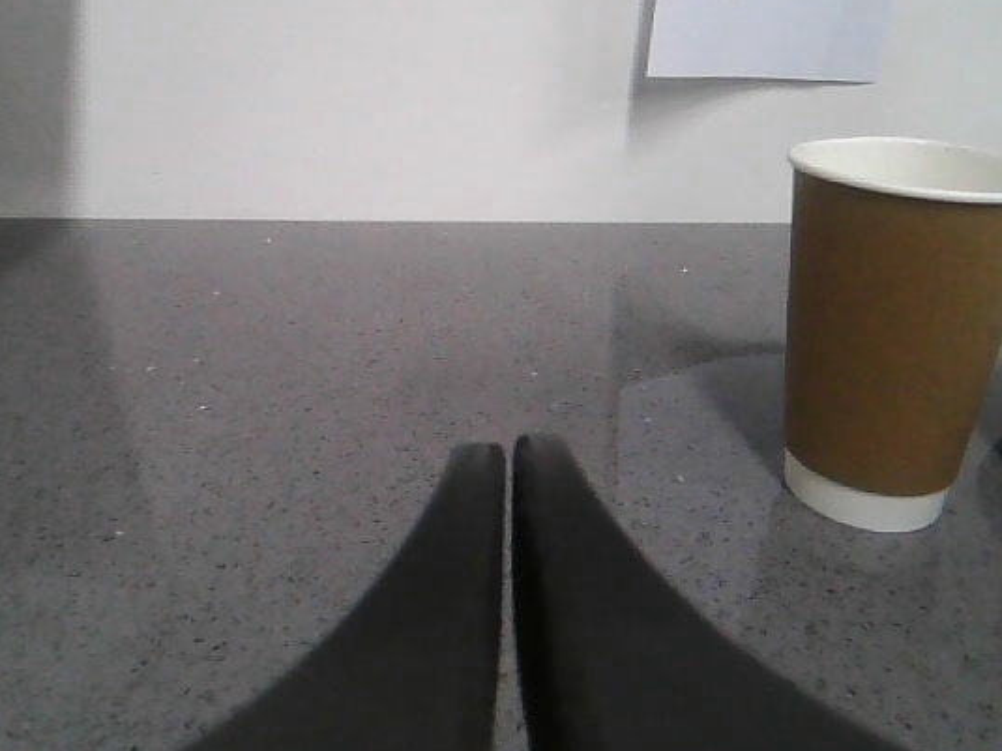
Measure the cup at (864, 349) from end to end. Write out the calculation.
Actual size ≈ 14.8 cm
Edge pixels: (813, 506), (933, 143)
Apparent size = √((933 − 813)² + (506 − 143)²) = 382 px
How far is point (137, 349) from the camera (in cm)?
46.1
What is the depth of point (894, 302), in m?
0.302
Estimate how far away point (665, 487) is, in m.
0.359
